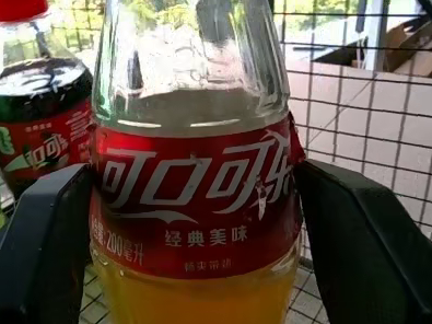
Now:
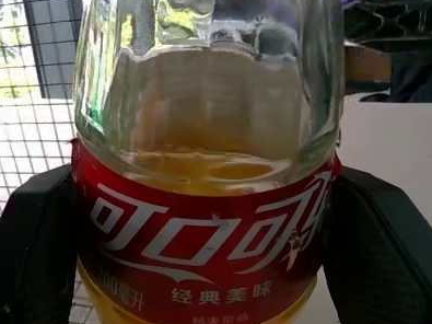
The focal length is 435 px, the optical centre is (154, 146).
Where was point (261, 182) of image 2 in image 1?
moved
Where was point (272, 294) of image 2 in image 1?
on the gripper
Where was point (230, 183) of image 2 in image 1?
moved
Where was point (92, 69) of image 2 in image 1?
moved
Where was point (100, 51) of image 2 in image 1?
moved
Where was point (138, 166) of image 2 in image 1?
moved
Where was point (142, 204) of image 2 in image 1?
moved
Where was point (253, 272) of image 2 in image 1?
on the gripper
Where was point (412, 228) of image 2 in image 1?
on the gripper
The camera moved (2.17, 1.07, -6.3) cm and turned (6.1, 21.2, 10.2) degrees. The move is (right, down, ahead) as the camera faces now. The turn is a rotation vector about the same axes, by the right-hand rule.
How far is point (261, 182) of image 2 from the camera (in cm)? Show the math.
Match in image 1: it moved, so can't triangulate
Estimated depth ≈ 6.6 cm
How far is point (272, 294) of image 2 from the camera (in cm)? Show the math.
Match in image 1: it moves with the camera, so can't triangulate
Estimated depth ≈ 7.5 cm
